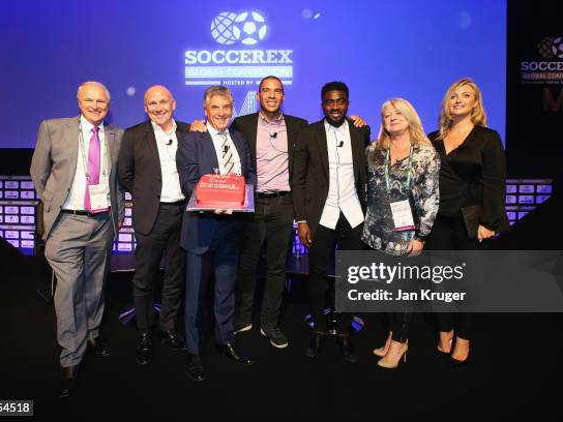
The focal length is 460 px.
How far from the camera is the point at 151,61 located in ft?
16.0

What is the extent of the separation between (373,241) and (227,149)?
987mm

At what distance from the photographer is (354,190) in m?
2.83

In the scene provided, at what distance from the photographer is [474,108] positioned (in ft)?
8.97

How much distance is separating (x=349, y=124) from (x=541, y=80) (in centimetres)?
309

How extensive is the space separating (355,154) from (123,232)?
3369mm

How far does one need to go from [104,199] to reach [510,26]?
4399 millimetres

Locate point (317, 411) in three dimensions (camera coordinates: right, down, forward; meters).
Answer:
(0.18, 0.99, 2.29)

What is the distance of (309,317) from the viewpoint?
12.3ft

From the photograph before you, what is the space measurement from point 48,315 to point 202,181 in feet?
7.77

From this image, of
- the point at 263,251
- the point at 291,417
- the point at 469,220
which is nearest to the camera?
the point at 291,417

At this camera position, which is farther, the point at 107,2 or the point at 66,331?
the point at 107,2

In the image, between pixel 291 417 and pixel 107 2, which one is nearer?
pixel 291 417

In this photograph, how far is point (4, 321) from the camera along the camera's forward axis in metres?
3.63

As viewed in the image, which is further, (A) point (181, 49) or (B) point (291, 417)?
(A) point (181, 49)

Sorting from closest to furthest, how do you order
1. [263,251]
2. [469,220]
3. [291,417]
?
[291,417]
[469,220]
[263,251]

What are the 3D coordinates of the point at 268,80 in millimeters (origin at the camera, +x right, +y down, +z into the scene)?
(-84, -849, 3011)

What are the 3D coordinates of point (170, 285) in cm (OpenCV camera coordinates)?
(-75, 51, 312)

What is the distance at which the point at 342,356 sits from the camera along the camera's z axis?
2960 mm

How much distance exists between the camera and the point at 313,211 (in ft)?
9.37

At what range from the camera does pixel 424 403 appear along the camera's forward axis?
7.76ft

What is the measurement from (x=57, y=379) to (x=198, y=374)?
79cm

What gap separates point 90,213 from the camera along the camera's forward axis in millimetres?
2585
